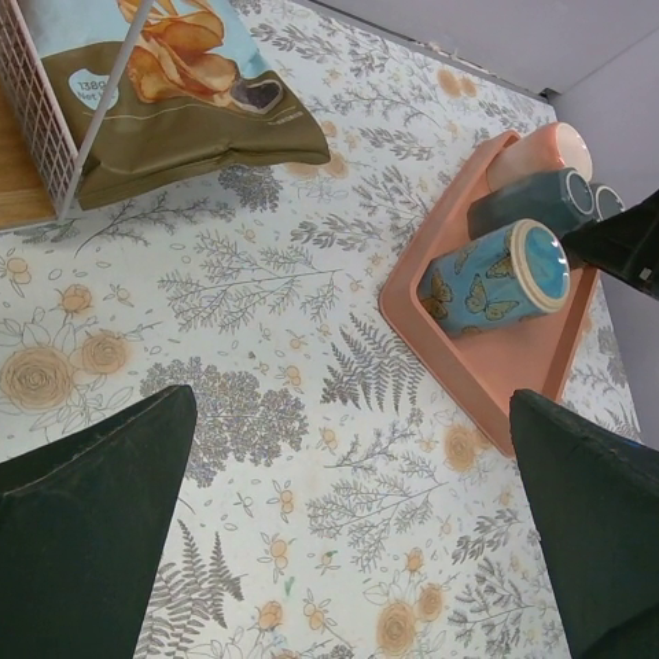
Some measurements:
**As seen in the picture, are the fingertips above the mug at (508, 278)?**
no

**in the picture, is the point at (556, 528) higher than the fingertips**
no

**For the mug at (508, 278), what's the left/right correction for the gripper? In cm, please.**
12.3 centimetres right

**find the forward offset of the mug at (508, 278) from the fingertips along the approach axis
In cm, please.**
about 23.3 centimetres

